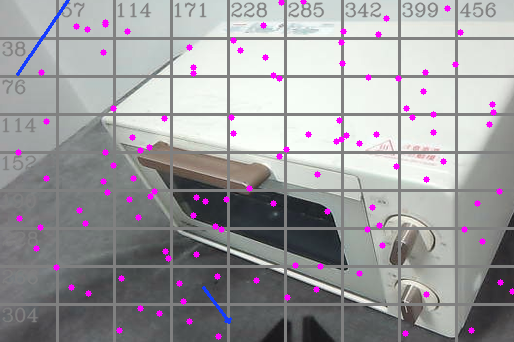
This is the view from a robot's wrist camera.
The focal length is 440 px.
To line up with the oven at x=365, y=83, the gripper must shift right.
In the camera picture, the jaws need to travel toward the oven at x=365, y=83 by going up.
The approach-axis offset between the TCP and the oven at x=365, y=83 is 27.2 centimetres.
